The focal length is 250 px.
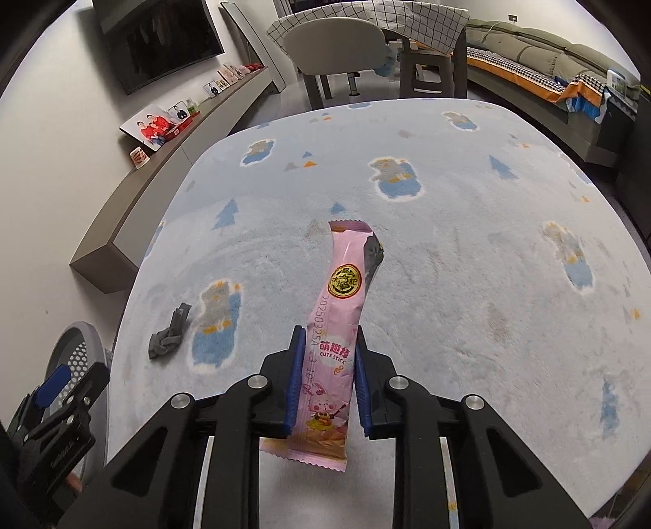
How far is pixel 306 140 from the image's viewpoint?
353 mm

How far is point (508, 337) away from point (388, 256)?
0.118 metres

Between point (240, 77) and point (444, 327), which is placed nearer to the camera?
point (444, 327)

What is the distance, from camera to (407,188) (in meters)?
0.246

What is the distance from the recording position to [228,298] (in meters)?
0.213

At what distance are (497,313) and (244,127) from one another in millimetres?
2145

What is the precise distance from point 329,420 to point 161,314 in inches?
8.68

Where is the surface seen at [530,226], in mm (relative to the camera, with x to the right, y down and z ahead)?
(207, -53, 188)

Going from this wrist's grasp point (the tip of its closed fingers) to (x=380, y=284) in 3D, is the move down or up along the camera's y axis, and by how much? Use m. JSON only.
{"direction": "up", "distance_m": 0.032}

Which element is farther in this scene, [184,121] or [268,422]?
[184,121]

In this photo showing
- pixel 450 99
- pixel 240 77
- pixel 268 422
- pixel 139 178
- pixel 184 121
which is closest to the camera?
pixel 268 422

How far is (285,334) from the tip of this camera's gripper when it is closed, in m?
0.064

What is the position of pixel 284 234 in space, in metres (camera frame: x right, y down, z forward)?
(-0.042, -0.042, 0.242)

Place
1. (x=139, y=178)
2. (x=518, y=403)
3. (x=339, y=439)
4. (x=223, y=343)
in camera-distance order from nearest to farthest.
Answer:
(x=339, y=439), (x=518, y=403), (x=223, y=343), (x=139, y=178)

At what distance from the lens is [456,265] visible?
186 mm

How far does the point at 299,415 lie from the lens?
88mm

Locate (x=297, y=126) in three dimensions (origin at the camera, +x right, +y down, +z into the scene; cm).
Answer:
(-5.5, -27.9, 39.9)

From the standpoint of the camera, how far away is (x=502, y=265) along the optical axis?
0.175m

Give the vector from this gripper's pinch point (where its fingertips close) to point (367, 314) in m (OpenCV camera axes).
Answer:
(0.028, -0.010, 0.051)

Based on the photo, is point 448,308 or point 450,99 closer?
point 448,308

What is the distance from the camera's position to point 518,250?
0.586ft

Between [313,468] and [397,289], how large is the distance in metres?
0.143

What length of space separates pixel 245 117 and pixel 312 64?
1.398m

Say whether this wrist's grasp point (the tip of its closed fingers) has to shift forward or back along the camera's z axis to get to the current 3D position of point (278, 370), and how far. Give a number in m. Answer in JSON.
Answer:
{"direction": "back", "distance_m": 0.044}

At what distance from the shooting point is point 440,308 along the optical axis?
0.169m

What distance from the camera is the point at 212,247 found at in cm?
25.6

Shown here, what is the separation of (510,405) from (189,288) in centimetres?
29.7
